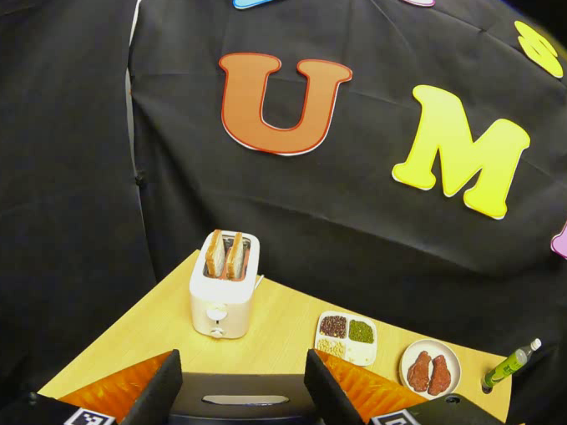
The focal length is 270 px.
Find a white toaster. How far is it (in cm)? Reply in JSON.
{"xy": [224, 289], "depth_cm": 42.7}
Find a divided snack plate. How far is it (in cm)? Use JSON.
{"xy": [346, 336], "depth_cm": 52.1}
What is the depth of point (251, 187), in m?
0.648
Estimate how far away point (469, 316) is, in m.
0.590
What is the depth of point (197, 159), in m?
0.648
